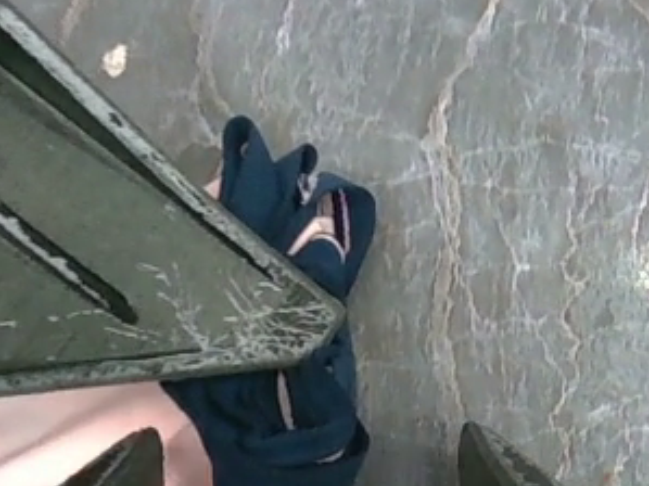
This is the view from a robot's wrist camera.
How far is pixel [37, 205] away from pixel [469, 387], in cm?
Straight line: 8.1 centimeters.

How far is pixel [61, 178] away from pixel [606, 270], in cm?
Straight line: 9.4 centimeters.

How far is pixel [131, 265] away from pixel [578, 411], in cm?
Straight line: 8.1 centimeters.

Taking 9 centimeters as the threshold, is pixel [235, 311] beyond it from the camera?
yes

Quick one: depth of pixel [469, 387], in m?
0.155 meters from the camera.

